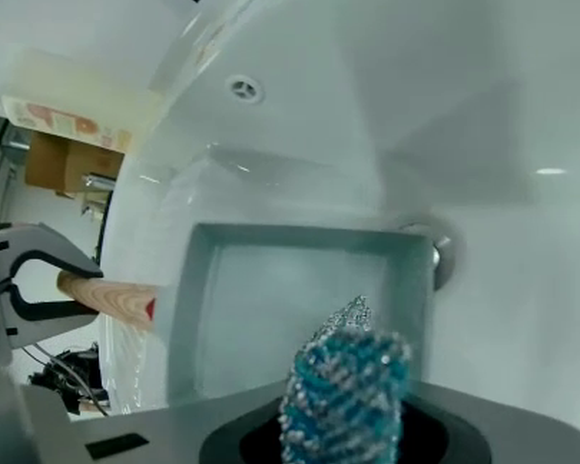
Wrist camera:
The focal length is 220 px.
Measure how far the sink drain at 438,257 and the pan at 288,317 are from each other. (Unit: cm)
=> 13.0 centimeters
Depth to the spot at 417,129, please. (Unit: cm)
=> 12.0 centimeters
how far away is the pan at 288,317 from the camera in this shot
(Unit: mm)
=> 174 millimeters
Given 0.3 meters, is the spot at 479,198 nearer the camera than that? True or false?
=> True
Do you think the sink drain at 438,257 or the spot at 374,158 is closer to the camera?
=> The sink drain at 438,257
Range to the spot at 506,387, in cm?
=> 7.3 centimeters
